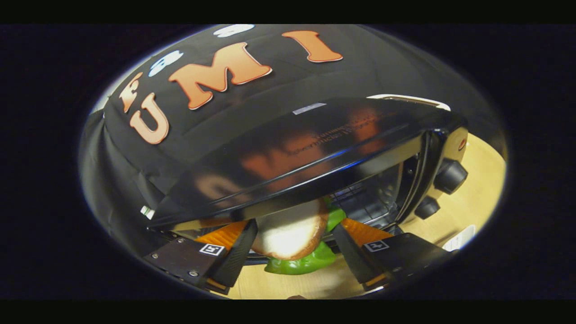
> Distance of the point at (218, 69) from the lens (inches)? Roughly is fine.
15in.
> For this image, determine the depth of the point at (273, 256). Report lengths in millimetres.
122mm.
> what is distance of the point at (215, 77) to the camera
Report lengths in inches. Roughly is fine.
15in.
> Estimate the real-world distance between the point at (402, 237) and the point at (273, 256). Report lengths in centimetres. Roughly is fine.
12cm.
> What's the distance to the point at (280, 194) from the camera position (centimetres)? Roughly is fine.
7cm.
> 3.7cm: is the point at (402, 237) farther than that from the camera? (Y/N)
Y.
